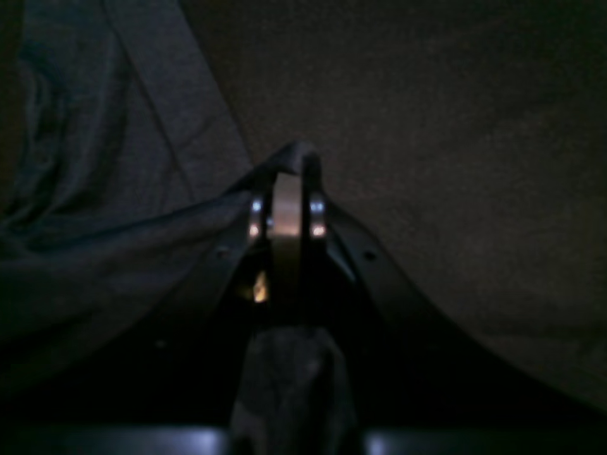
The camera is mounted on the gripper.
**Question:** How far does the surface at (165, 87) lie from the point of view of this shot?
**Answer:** 0.193 m

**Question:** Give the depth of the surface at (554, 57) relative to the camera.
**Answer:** 0.186 m

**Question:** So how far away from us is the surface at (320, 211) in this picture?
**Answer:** 0.098 m

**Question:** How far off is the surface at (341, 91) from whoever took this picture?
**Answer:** 0.189 m

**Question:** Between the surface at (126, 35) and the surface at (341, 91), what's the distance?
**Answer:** 0.128 m

